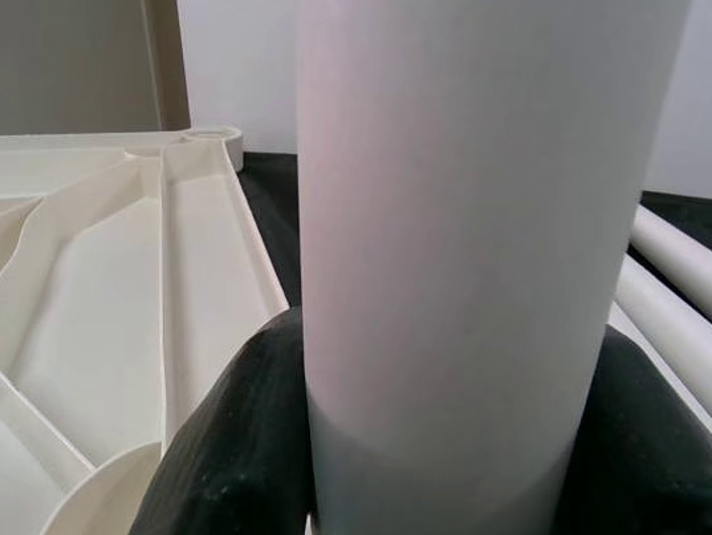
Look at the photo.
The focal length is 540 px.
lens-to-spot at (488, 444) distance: 2.2 in
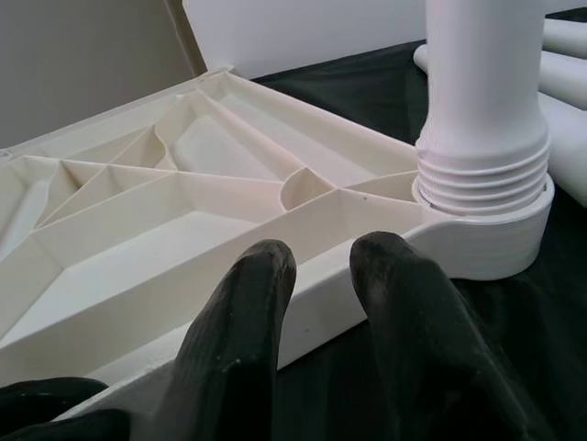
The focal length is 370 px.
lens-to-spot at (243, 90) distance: 17.9 in
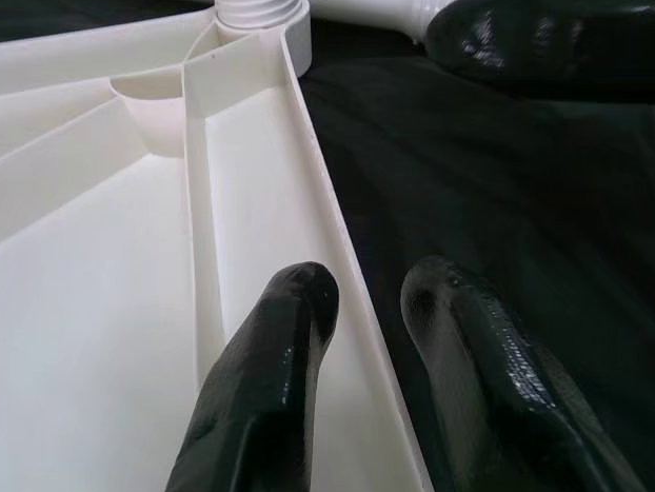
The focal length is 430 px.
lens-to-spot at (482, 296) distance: 2.9 in
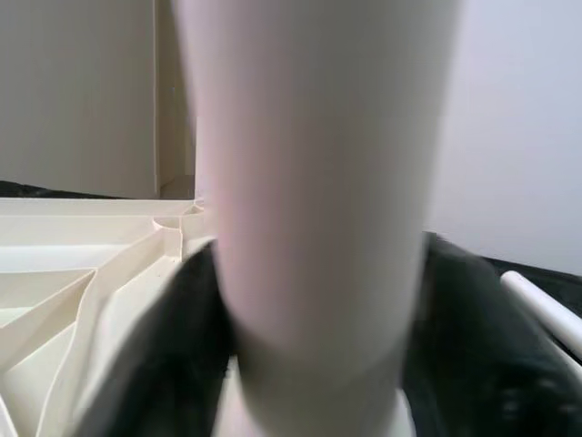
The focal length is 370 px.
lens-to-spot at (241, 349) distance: 2.6 in
